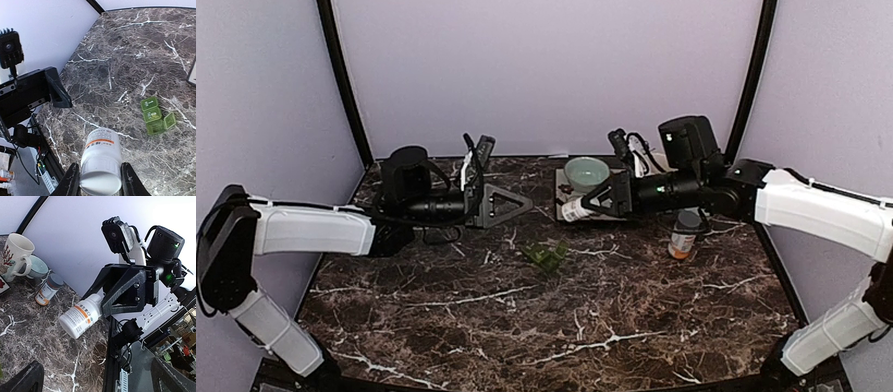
Input: Judging by depth only, is the white bottle seen at (x=101, y=163) nearer to the viewer than the spot at (x=77, y=63)?
Output: Yes.
Input: Which object has the greater depth, the spot at (x=39, y=140) or the green pill box seen at (x=156, y=116)?
Output: The spot at (x=39, y=140).
Input: what is distance of the spot at (x=99, y=15) to the camera
Roughly is fine.
Output: ~753 mm.
